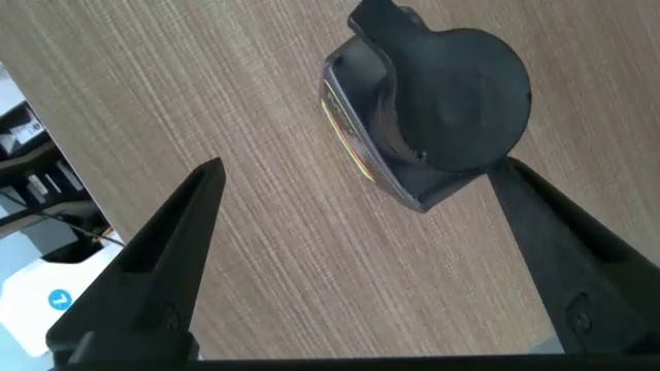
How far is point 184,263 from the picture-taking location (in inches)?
3.59

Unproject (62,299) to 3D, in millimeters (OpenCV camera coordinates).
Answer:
(-575, 246, 715)

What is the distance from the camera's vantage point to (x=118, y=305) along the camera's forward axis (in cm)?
6.9

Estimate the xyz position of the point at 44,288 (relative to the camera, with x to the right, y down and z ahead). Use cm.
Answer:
(-61.2, 22.2, 71.4)

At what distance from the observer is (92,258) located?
2.368 ft

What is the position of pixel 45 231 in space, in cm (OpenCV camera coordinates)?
(-59.9, 9.9, 70.1)

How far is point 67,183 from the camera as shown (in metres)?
0.67

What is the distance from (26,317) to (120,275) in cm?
92.4

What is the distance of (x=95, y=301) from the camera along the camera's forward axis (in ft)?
0.23

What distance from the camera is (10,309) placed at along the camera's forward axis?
2.354ft

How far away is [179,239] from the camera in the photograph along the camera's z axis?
8.9 centimetres

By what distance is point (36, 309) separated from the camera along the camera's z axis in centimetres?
71.7

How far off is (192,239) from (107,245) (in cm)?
78.2

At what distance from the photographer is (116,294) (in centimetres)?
7.2
